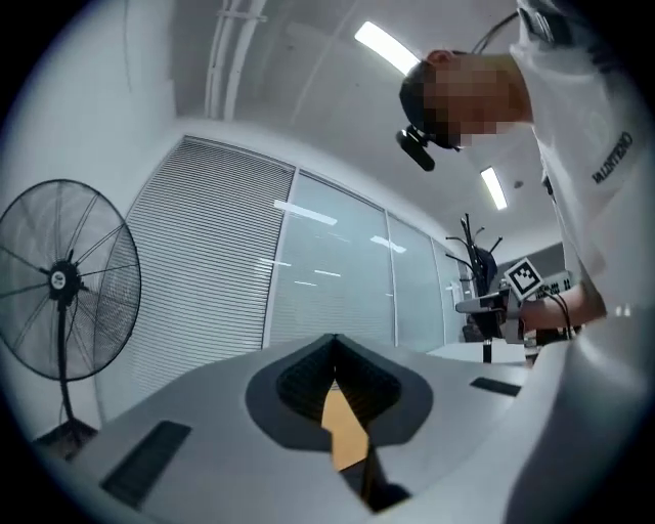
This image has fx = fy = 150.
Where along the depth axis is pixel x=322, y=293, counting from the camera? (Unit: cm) approximately 107.5 centimetres
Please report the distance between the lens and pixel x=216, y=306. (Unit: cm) approximately 72.4 centimetres
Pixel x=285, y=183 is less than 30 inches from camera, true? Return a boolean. false
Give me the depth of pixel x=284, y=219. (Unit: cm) approximately 108.5 centimetres
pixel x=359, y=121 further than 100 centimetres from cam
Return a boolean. true
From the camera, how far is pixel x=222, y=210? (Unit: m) approximately 0.878 metres
